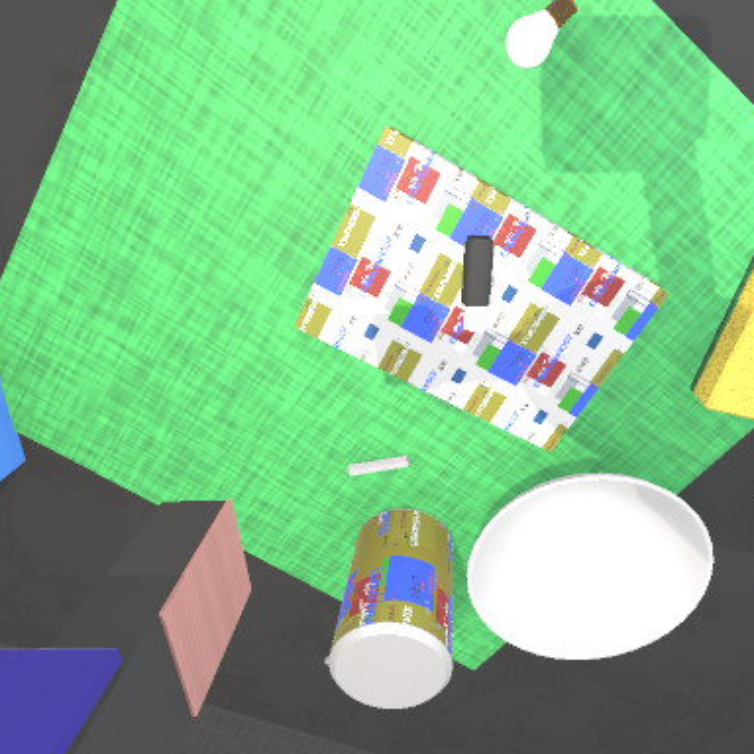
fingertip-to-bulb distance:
252 millimetres
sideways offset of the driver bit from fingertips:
Left by 64 millimetres
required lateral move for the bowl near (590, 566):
Right
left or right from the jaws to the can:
Left
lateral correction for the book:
Left
